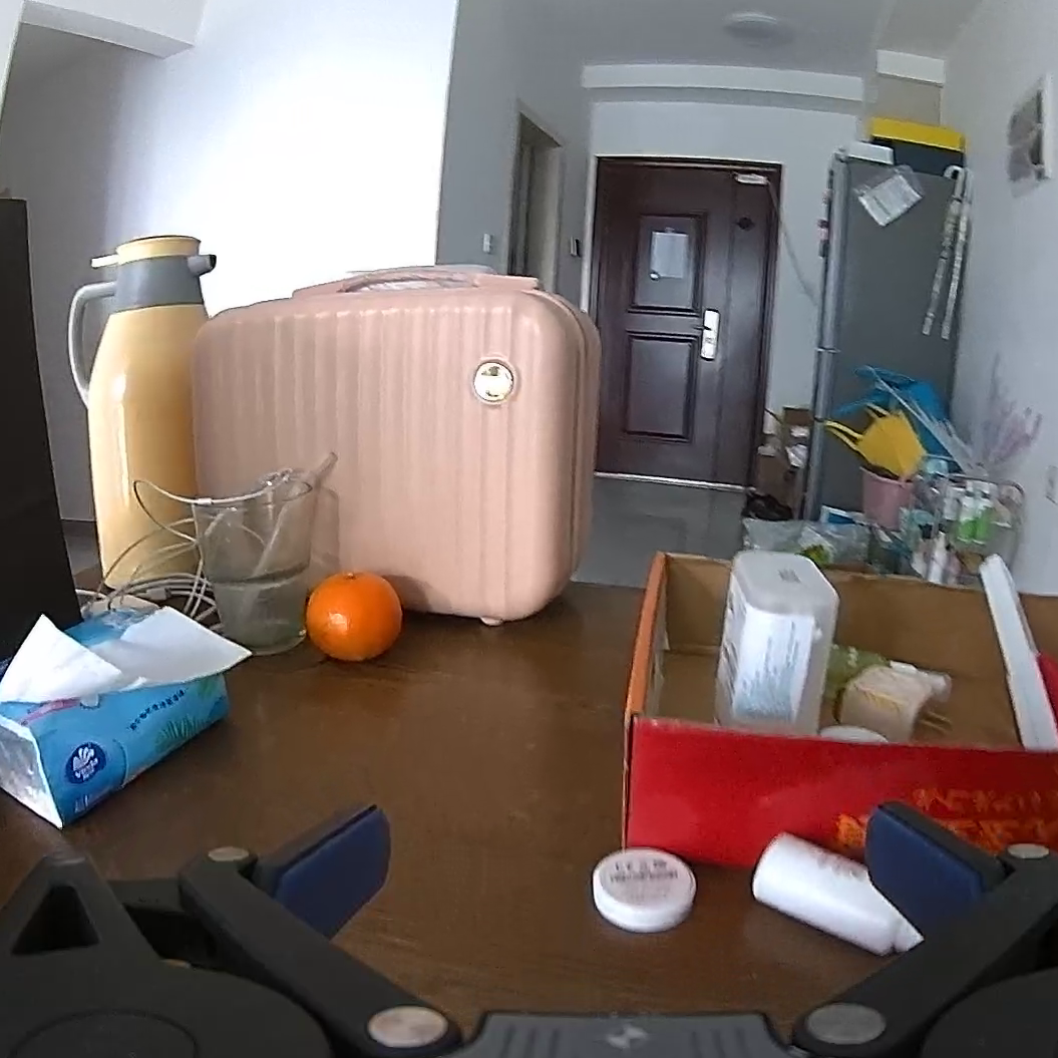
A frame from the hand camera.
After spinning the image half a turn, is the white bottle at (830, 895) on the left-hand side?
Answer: yes
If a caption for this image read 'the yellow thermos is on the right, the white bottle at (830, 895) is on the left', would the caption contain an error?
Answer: yes
